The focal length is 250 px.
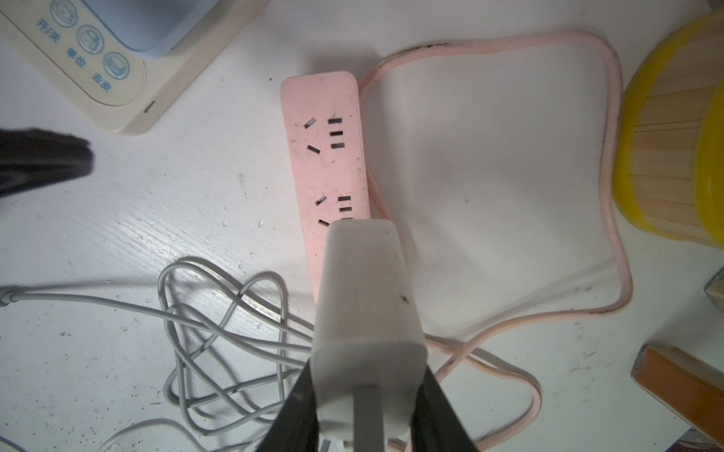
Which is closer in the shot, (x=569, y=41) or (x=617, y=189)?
(x=569, y=41)

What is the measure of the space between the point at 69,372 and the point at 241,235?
0.167 m

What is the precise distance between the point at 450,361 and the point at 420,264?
0.082 metres

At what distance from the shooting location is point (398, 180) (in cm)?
19.0

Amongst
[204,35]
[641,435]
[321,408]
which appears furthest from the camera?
[641,435]

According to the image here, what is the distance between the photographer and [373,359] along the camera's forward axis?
6.9 centimetres

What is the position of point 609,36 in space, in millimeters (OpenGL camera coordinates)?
(180, 128, -185)

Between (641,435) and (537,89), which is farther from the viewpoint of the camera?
(641,435)

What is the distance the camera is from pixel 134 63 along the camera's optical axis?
138 millimetres

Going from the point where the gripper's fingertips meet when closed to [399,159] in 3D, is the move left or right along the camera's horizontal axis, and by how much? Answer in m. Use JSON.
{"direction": "right", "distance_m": 0.026}

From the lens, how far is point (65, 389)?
19.6cm

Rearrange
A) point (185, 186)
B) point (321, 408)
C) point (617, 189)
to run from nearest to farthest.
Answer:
point (321, 408) → point (185, 186) → point (617, 189)

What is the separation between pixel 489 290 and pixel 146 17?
0.282 m

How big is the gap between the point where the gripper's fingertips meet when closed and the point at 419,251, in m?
0.123

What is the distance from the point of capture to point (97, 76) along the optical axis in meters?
0.138

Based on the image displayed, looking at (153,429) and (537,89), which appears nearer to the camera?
(537,89)

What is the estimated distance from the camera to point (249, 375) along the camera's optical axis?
212mm

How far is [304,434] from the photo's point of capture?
6.6 centimetres

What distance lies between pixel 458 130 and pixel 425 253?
9.1cm

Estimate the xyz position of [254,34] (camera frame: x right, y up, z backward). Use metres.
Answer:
(-0.068, 0.111, -0.158)

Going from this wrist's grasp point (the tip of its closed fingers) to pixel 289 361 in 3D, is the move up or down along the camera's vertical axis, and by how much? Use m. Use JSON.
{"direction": "down", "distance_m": 0.057}

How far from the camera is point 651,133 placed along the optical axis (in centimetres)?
17.6

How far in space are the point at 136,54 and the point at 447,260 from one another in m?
0.230

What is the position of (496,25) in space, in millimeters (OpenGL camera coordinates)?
(92, 127, -174)

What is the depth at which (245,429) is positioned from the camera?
224mm

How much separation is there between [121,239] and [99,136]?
6.4cm

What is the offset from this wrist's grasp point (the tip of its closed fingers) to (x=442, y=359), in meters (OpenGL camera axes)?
(0.072, -0.066, -0.138)
